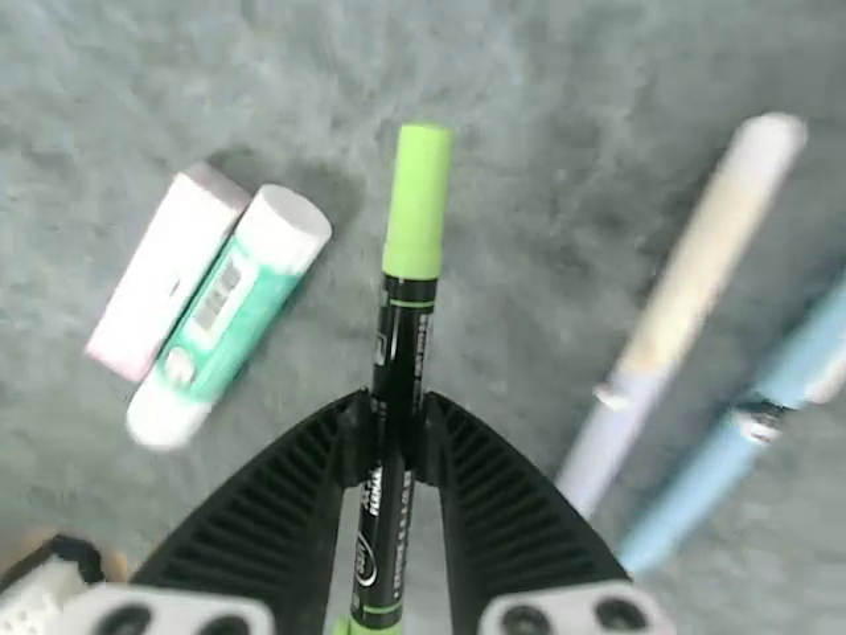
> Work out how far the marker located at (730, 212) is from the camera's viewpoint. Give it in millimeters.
Maybe 145 mm.
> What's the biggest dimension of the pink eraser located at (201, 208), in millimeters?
About 64 mm.
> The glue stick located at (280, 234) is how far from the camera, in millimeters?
Estimated at 147 mm.
